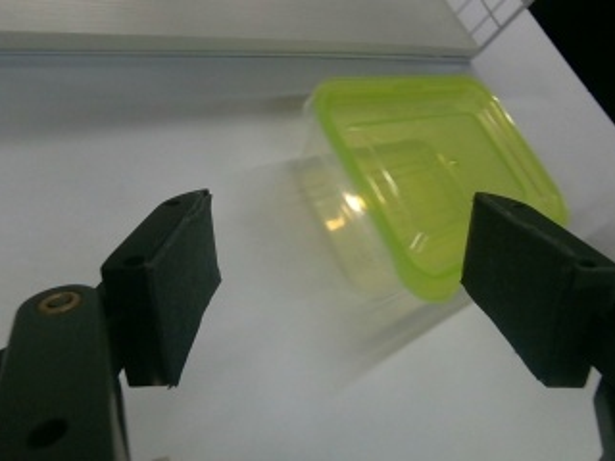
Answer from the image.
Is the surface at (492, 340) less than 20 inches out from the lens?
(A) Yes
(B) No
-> A
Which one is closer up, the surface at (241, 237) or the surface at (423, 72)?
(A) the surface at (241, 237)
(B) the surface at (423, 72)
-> A
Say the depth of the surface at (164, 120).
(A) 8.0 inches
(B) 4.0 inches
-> A
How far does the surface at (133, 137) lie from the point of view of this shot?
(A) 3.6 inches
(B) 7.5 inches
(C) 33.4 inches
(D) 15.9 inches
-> B
